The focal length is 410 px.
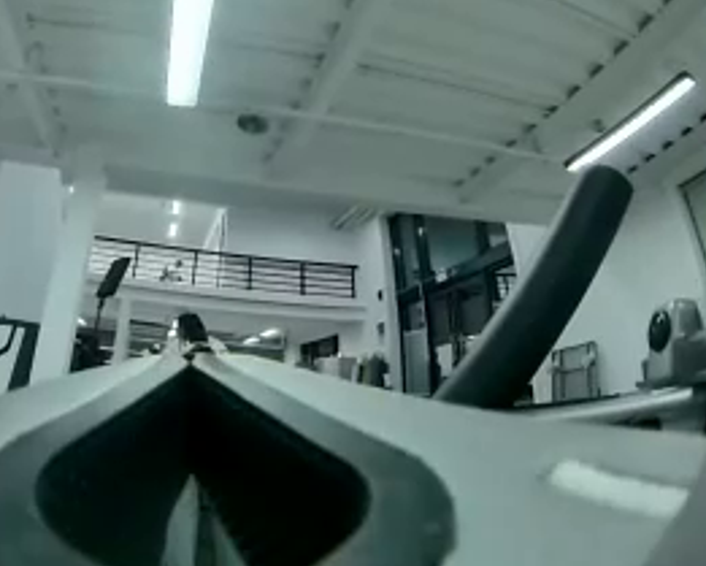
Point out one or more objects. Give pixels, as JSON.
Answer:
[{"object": "wand", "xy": [545, 280]}]

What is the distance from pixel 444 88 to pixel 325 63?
88.8cm

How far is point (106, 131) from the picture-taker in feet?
8.390

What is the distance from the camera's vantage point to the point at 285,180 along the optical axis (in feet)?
10.502

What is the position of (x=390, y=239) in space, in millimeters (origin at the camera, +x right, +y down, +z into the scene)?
(716, -790, 8071)

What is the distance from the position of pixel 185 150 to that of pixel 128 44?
3.760ft

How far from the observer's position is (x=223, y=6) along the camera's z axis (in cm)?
166.4

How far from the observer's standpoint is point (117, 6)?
4.913 ft

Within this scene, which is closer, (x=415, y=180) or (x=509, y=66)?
(x=509, y=66)

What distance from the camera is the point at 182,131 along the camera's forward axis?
2.713 meters

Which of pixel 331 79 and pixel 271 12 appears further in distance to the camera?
pixel 331 79

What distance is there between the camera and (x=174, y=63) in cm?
162.6

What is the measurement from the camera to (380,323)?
808.0 centimetres

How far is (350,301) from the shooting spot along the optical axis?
812.1cm

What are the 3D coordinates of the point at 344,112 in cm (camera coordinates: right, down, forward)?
(-0.4, -114.8, 272.4)

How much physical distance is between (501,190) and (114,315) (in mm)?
6753

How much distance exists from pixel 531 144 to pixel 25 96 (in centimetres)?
377.9

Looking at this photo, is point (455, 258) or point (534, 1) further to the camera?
point (455, 258)
